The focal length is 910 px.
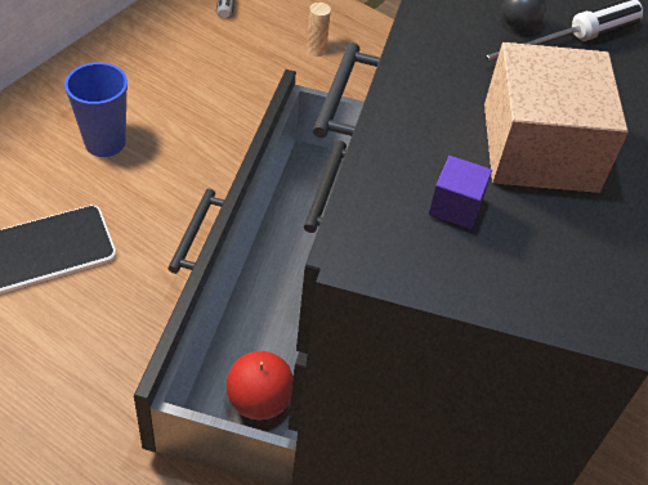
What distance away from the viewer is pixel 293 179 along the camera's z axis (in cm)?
100.4

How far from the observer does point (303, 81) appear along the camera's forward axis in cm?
112.8

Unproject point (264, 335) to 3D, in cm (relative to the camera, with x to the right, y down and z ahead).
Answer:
(-5.7, 8.9, 87.9)

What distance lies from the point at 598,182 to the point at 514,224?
0.062 metres

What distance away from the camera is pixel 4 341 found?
872 millimetres

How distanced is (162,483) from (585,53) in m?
0.504

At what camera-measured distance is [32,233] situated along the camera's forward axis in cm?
94.2

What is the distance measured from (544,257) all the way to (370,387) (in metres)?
0.137

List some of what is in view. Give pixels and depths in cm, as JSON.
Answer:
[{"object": "block", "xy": [460, 192], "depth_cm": 52.0}, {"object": "cylinder", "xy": [318, 28], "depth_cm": 112.3}]

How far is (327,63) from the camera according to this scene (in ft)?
3.782

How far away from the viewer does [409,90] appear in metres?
0.610

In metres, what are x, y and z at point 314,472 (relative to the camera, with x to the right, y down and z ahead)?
(-0.007, 0.173, 0.694)

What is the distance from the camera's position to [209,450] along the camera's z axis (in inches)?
30.35

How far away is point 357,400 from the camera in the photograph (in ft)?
1.950
